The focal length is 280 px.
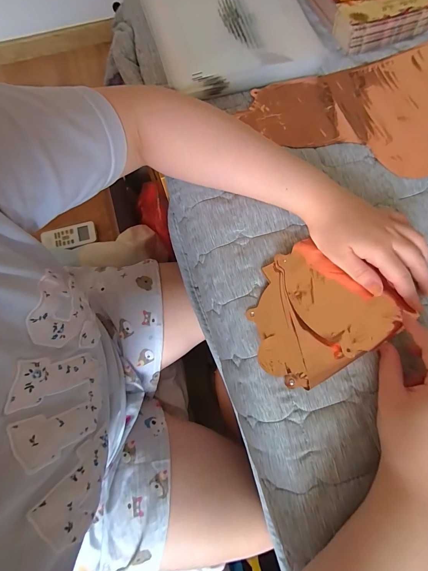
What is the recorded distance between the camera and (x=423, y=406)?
0.779 feet

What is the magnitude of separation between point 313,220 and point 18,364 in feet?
1.054

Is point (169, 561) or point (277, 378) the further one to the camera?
point (169, 561)

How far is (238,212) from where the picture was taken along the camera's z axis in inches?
13.56

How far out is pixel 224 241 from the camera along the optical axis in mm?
341

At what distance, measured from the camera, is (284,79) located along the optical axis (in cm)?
38.8

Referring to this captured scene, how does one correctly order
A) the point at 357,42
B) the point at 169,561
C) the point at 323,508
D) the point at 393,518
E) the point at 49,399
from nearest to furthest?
the point at 393,518
the point at 323,508
the point at 49,399
the point at 357,42
the point at 169,561

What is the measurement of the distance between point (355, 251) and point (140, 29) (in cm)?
44.6

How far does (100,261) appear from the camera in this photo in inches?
24.36

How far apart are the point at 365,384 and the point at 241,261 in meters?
0.185

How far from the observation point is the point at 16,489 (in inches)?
9.30

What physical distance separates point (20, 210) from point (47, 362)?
0.489 ft

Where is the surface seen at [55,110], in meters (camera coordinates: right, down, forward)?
(-0.141, -0.156, 0.249)

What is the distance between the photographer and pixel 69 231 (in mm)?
695

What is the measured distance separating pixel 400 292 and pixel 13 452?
1.293 feet

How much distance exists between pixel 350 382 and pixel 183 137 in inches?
12.85

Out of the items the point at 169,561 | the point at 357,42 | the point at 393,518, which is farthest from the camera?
the point at 169,561

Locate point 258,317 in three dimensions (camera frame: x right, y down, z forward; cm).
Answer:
(5.0, 3.4, 31.4)

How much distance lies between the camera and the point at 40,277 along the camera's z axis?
284 mm

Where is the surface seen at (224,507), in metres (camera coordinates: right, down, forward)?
(0.018, 0.362, 0.488)

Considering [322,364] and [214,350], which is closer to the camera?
[322,364]

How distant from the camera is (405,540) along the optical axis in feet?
0.697

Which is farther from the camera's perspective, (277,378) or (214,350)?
(214,350)
